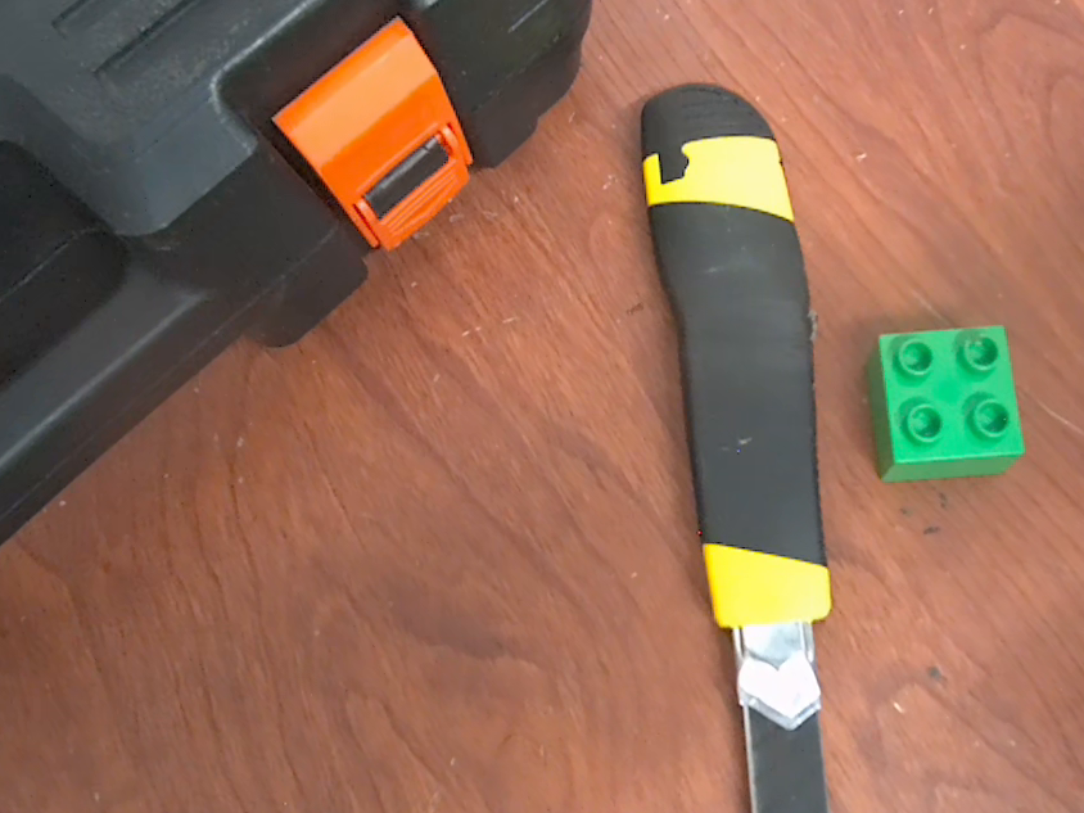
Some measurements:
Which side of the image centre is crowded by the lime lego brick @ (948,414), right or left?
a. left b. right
b. right
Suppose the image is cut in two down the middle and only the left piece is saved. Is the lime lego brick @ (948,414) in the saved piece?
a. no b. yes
a. no
